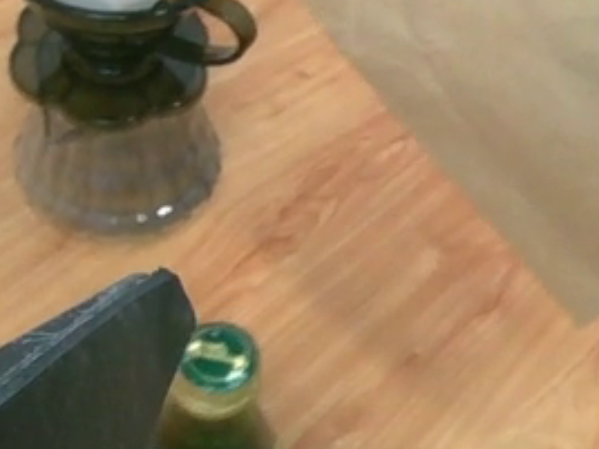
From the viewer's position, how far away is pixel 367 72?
0.815 ft

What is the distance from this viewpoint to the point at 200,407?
305 mm

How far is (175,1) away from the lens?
0.42 m

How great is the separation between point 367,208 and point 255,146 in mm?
78

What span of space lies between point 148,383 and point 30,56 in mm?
362

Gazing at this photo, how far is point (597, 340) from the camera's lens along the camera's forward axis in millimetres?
545

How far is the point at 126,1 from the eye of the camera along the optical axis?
1.294ft

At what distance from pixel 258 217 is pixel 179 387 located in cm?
27.0

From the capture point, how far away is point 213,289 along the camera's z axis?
21.08 inches

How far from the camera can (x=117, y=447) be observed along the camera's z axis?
0.13 meters

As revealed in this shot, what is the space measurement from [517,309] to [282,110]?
19.3 cm

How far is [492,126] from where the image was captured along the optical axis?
0.23m

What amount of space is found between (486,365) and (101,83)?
0.25 metres

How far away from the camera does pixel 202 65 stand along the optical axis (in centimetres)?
45.7

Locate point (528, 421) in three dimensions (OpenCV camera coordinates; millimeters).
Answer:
(123, 105, 511)

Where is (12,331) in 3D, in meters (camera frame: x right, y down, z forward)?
(-0.140, 0.053, 0.510)

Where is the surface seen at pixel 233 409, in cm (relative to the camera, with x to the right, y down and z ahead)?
(-1.9, 5.7, 30.6)
